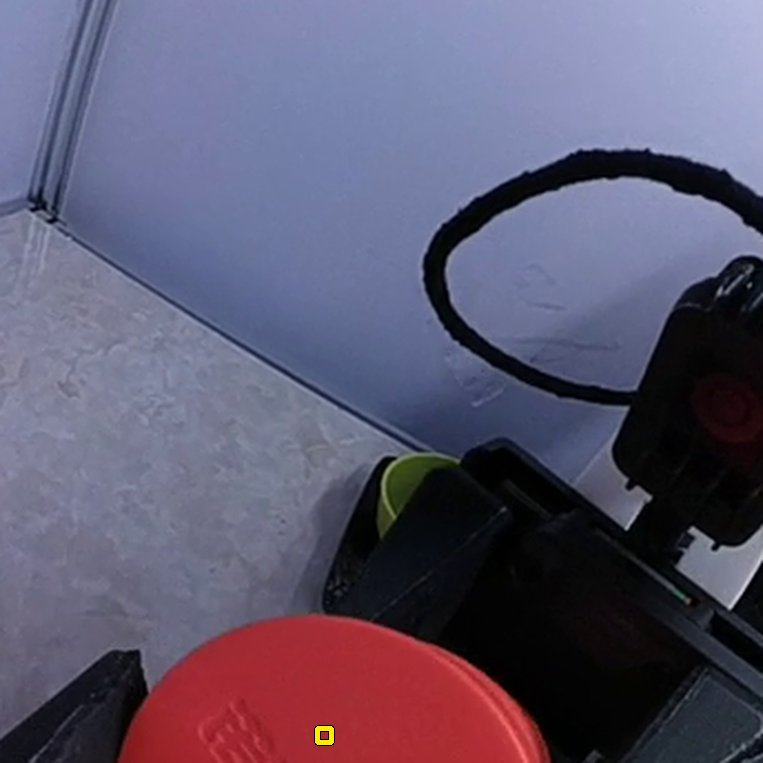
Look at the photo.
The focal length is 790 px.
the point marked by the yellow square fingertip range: 1.0 inches
